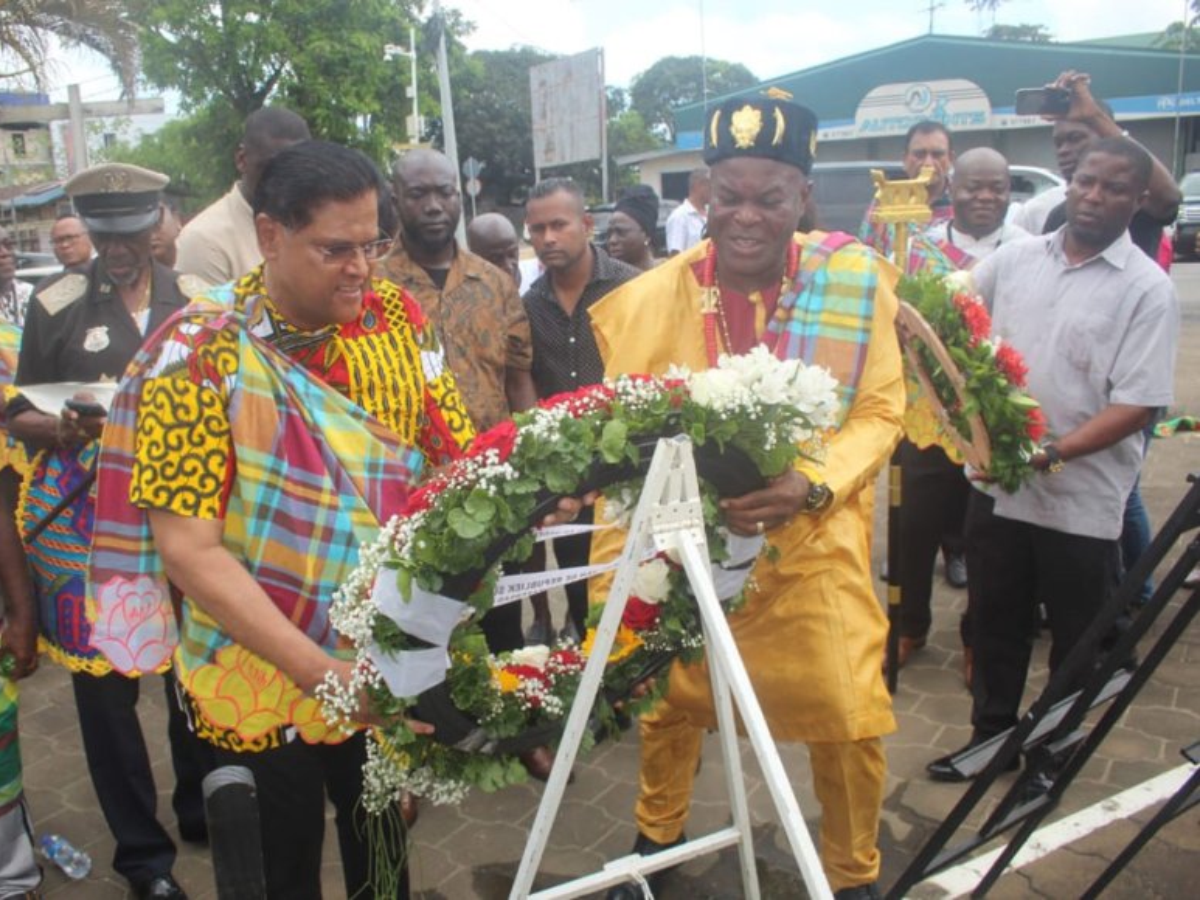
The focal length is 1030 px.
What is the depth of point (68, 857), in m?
3.785
